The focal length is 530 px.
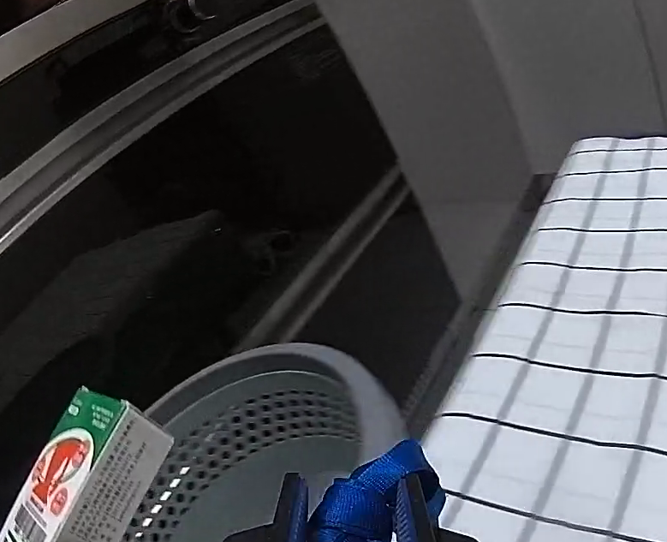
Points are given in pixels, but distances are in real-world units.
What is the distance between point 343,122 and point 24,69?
0.429 m

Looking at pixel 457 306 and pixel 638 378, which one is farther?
pixel 457 306

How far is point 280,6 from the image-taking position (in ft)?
2.060

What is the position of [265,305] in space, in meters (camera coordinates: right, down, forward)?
(-0.078, 0.038, 0.600)

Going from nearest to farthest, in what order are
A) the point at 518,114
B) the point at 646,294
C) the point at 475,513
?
1. the point at 475,513
2. the point at 646,294
3. the point at 518,114

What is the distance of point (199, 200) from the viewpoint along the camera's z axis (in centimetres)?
54.1

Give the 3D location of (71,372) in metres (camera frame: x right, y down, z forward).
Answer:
(-0.239, 0.083, 0.431)

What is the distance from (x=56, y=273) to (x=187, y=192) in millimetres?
162

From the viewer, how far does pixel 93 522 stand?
15.3cm

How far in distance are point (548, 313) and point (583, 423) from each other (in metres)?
0.092

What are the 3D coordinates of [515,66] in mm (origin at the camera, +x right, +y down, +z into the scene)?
(393, -471, 1067)

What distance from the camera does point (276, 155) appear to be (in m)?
0.620

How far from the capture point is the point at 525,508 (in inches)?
8.40

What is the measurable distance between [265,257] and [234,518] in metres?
0.293

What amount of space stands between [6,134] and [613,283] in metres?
0.485

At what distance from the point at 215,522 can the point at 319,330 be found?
29.7 centimetres

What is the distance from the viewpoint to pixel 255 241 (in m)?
0.594

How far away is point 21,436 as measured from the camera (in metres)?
0.391

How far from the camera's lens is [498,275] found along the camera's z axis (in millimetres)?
1060

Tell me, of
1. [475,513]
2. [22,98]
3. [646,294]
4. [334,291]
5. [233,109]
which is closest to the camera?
[475,513]

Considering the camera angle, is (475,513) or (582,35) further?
(582,35)

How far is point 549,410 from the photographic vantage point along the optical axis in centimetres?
25.4

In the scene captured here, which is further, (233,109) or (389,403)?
(233,109)
